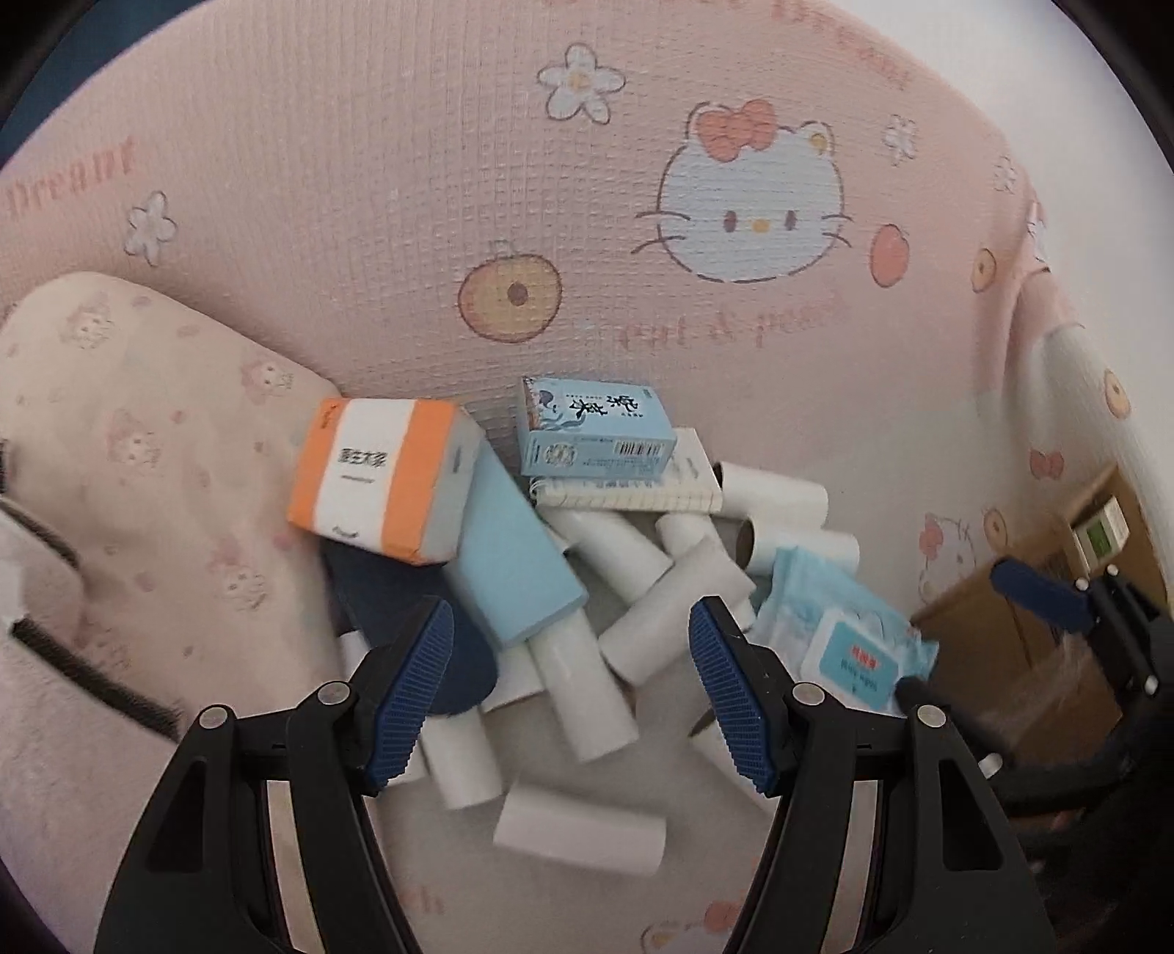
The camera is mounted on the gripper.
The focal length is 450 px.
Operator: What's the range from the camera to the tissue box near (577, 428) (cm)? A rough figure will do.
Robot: 28 cm
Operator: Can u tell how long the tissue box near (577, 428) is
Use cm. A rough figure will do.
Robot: 10 cm
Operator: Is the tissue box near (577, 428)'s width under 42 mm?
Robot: no
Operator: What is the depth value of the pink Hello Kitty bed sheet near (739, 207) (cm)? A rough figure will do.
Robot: 26 cm
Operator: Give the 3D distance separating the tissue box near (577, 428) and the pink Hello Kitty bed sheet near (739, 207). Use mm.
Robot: 202 mm
